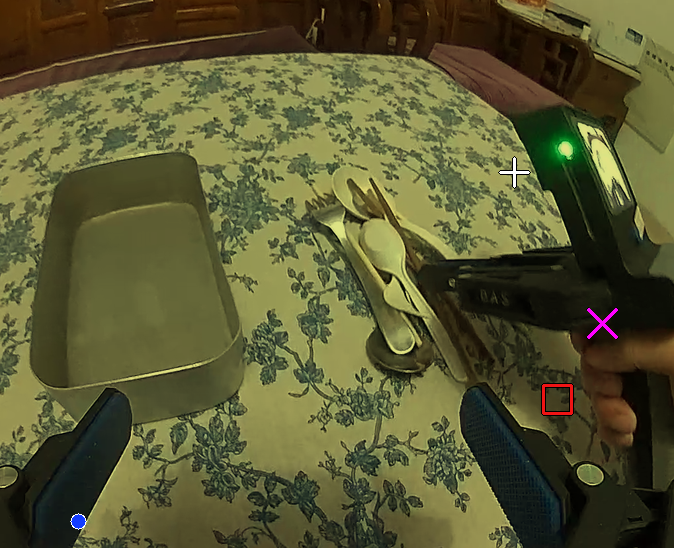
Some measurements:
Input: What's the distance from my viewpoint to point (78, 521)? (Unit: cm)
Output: 6.7
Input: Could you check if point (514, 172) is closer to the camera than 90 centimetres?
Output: Yes
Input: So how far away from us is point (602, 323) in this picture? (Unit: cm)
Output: 17.9
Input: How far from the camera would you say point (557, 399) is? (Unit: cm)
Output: 26.5
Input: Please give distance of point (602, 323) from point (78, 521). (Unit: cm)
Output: 23.0
